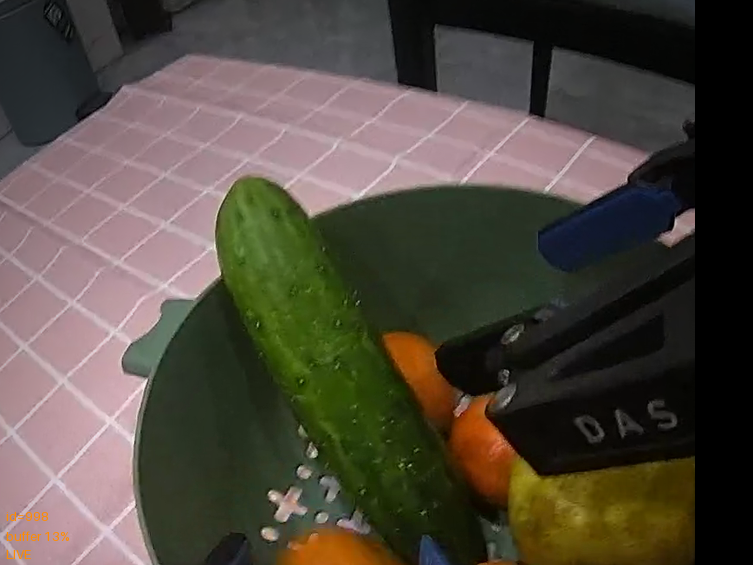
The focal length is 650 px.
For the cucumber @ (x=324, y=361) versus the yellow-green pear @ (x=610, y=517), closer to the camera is the yellow-green pear.
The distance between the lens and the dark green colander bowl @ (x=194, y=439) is 20.4 cm.
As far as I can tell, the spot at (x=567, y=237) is 19.4 cm from the camera.
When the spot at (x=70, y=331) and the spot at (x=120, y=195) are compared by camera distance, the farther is the spot at (x=120, y=195).
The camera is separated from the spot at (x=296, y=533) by 22.0 cm.
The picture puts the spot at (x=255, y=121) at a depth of 46.2 cm.
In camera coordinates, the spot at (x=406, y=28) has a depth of 66.4 cm.
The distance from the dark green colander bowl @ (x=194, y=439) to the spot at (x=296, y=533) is 5.3 cm.
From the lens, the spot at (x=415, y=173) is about 38.5 cm away.
